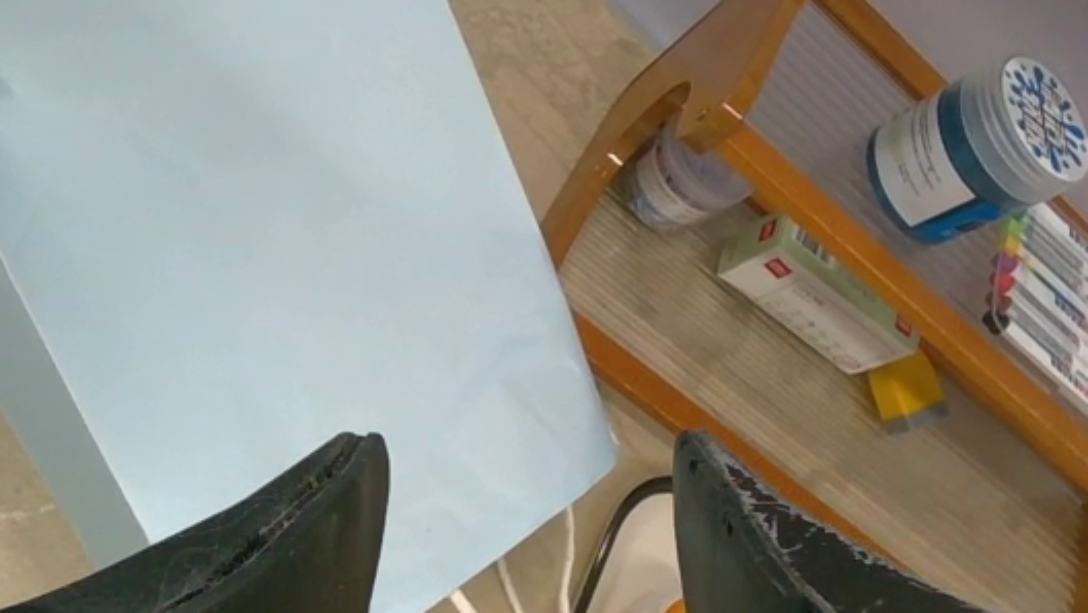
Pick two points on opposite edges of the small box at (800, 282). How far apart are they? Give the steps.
True size ≈ 12.0 cm
Endpoints: (739, 236), (898, 356)
Size in pixels = sqrt((898 - 739)^2 + (356 - 236)^2) = 199 px
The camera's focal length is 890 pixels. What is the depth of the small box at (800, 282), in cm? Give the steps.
Distance from the camera = focal length * true size / size in pixels = 890 * 12.0 / 199 = 53.7 cm
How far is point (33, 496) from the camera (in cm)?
33.8
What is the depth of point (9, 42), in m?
0.286
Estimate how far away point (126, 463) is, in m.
0.265
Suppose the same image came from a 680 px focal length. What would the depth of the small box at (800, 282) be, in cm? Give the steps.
Distance from the camera = focal length * true size / size in pixels = 680 * 12.0 / 199 = 41.0 cm
